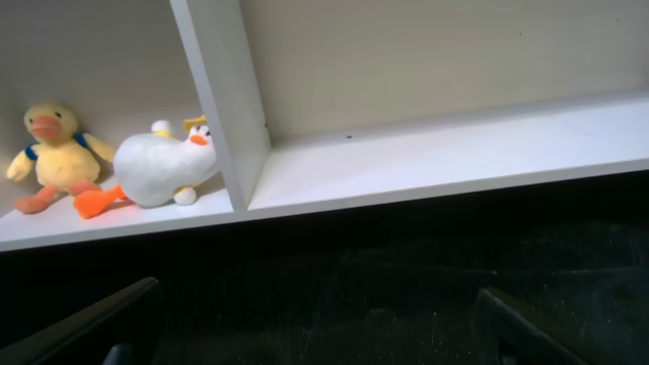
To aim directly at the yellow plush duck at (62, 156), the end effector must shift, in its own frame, down.
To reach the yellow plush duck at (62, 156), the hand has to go left.
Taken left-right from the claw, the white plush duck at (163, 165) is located 6.4 inches to the left.
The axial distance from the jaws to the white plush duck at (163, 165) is 8.7 inches.
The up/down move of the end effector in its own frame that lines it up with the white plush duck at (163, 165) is 2.5 inches down.
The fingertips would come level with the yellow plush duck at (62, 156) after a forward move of 11.4 inches.
